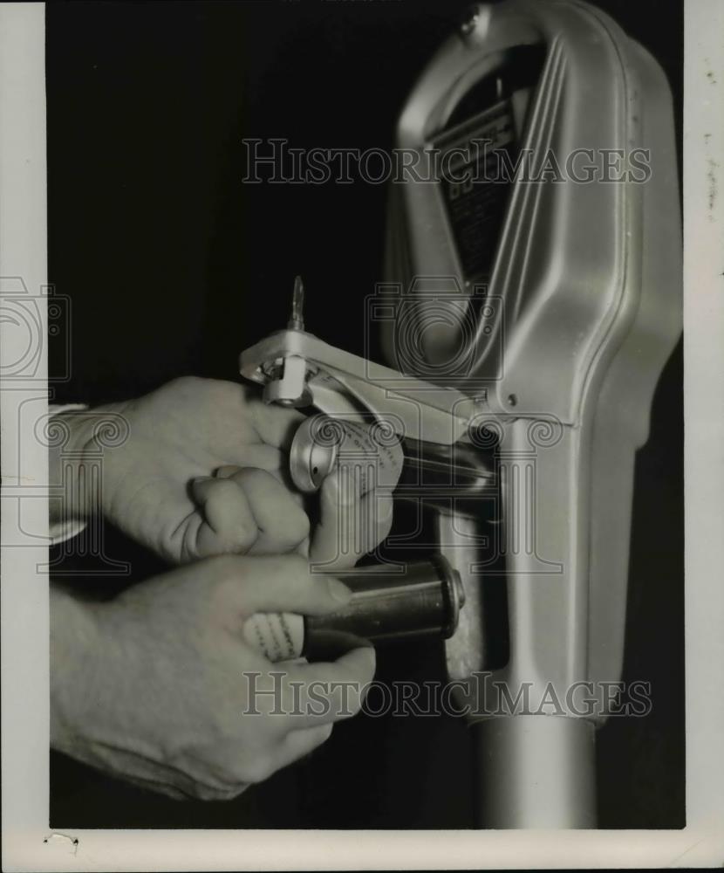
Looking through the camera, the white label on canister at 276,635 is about 74.2 centimeters away.
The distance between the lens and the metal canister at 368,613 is 74.1 centimeters.
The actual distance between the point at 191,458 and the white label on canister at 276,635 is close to 12.5 centimeters.
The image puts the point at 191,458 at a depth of 81.5 centimeters.
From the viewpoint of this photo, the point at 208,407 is 81.6 centimeters away.
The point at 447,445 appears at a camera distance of 74.7 centimeters.
